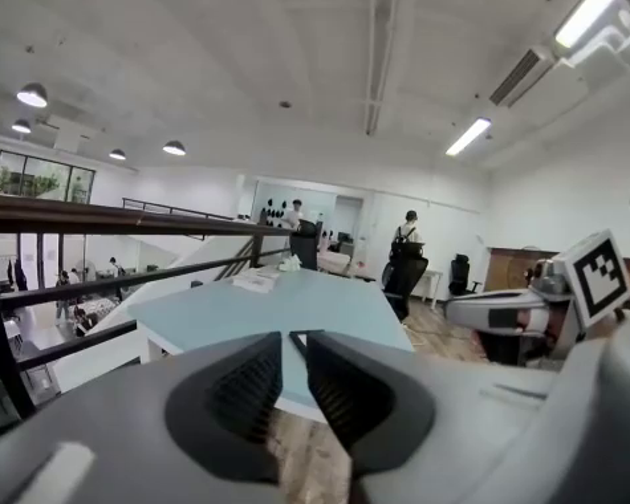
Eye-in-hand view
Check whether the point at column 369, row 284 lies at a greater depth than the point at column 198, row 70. No
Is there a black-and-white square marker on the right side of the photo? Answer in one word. Yes
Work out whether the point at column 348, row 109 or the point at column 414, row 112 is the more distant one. The point at column 348, row 109 is deeper.
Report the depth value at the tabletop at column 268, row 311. Somewhere near 66 cm.
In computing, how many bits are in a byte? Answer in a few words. Eight bits.
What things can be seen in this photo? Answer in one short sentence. There are black gripper fingers, a pale blue table, office chairs, a dark railing, people, ceiling lights and a black-and-white marker.
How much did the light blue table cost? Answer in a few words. The photo can't show that.
